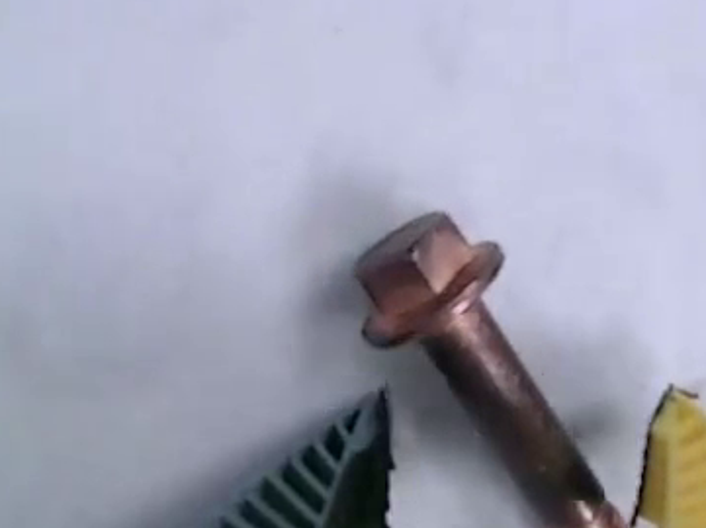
What distance separates the table located at (116, 47) from the camera?
Roughly 11.2 centimeters.

how far away is pixel (595, 333) from the camera in this shot
Roughly 12.8 centimeters.

Range to pixel (556, 347)?
Roughly 12.7 centimeters.

Tell me how far into the scene pixel (390, 521) sits, measured from the camera.
Roughly 12.1 centimeters.

Along the viewing direction, how far away is pixel (677, 153)?
Roughly 13.0 centimeters.

Estimate depth: pixel (487, 423).
Roughly 11.6 centimeters.

